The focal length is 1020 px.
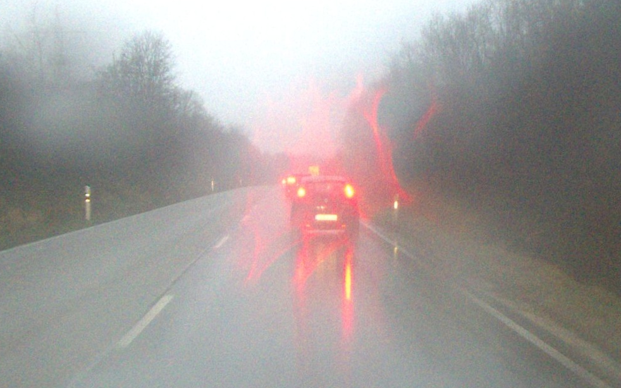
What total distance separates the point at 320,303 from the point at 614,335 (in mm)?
14211

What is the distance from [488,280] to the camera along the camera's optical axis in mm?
15252

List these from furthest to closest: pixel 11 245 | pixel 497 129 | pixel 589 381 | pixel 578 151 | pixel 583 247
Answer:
1. pixel 497 129
2. pixel 578 151
3. pixel 583 247
4. pixel 11 245
5. pixel 589 381

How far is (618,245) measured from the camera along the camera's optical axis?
2337cm

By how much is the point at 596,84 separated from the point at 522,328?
20.3m

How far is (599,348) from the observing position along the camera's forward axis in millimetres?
9714

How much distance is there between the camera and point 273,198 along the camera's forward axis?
57.0 m

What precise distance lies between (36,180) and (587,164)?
2556cm

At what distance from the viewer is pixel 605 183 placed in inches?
922

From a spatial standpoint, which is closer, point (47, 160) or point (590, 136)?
point (590, 136)

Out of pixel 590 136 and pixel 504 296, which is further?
pixel 590 136

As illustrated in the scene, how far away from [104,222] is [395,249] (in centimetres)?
879

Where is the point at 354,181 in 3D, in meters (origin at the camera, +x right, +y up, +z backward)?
(1.04, 0.27, -23.96)

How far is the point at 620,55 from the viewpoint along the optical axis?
21.9 m

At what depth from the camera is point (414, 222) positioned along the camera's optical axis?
1213 inches

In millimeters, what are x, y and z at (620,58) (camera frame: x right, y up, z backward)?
(6658, 2778, -21807)

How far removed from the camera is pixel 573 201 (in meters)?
24.1

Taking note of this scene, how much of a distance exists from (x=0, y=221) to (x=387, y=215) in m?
11.5

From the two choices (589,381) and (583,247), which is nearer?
(589,381)

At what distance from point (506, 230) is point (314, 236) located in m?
12.1

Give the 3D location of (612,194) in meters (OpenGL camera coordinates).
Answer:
(6.92, -0.01, -23.35)

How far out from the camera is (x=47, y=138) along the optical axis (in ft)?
137

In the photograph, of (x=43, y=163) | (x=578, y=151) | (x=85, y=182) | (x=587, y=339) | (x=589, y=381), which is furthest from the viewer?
(x=43, y=163)
